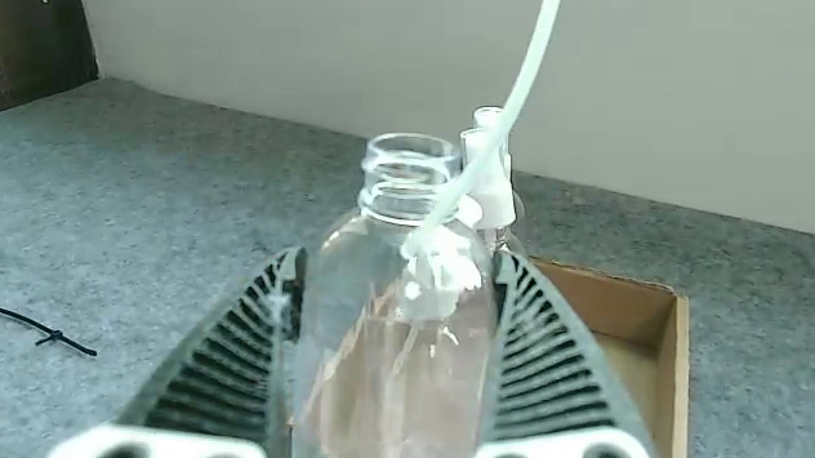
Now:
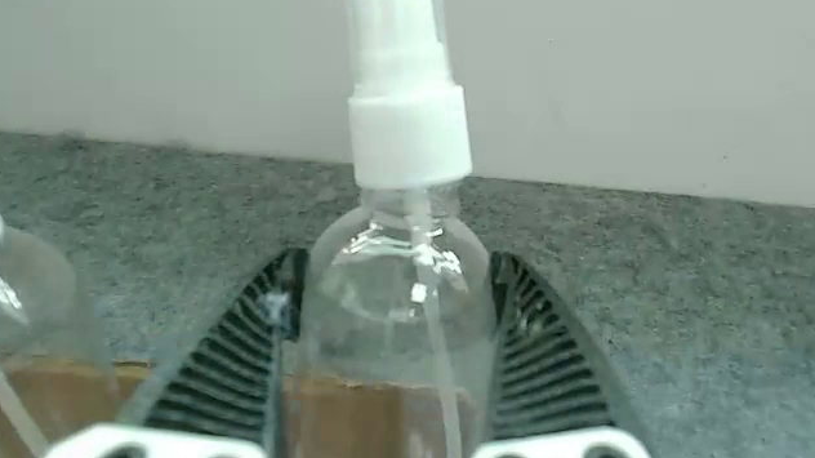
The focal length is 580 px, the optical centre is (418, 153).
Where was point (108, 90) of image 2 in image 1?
[445, 124]
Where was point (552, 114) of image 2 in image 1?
[736, 170]
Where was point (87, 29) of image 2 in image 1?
[443, 88]
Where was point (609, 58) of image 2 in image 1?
[780, 138]
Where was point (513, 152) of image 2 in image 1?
[705, 193]
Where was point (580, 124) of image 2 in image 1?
[756, 179]
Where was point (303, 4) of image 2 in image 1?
[578, 86]
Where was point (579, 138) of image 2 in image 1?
[755, 189]
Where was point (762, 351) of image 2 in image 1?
out of view
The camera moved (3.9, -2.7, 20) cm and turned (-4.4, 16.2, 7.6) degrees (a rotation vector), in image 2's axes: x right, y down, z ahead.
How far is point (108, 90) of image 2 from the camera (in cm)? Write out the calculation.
Same point in image 1: (445, 124)
Lens distortion: small
With the camera's turn undone = (445, 124) rotated by (4.4, -16.2, -7.6) degrees = (271, 85)
Disparity in x = 271 - 108 = 163 px
Pixels from centre = 271 - 418 = -147 px
Depth = (focal length * move right - pixels from centre * move ahead) / disparity = (580 * 3.9 - (-147) * 20) / 163 = (2262 - (-2940)) / 163 = 5202 / 163 = 31.9 cm
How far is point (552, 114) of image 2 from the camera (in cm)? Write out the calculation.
Same point in image 1: (736, 170)
Lens distortion: small
With the camera's turn undone = (736, 170) rotated by (4.4, -16.2, -7.6) degrees = (545, 98)
Disparity in y = 98 - 114 = -16 px
Pixels from centre = 98 - 153 = -55 px
Depth = (focal length * move down - pixels from centre * move ahead) / disparity = (580 * (-2.7) - (-55) * 20) / (-16) = (-1566 - (-1100)) / (-16) = -466 / (-16) = 29.1 cm
